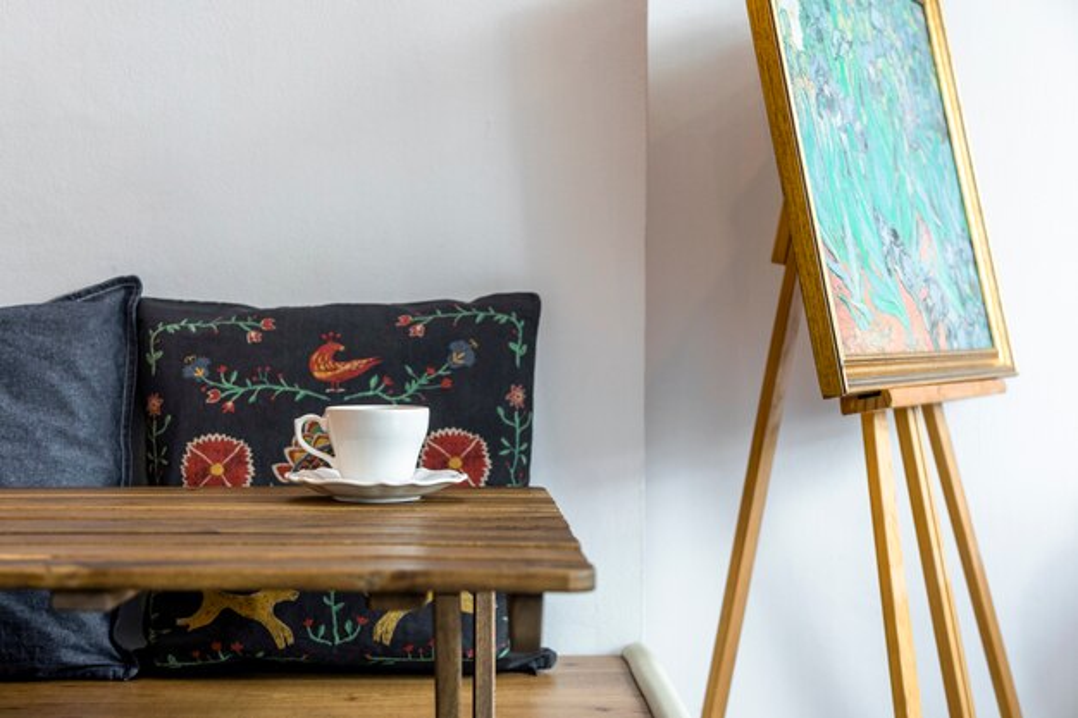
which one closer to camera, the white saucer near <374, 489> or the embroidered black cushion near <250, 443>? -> The white saucer.
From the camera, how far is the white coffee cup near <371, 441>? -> 1.6 metres.
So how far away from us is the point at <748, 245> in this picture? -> 2.5 metres.
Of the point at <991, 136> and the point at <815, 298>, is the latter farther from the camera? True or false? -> False.
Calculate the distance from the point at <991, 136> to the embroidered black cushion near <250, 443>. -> 1.2 metres.
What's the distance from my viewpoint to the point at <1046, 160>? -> 2.6 metres.
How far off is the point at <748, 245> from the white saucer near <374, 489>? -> 1.0 metres.
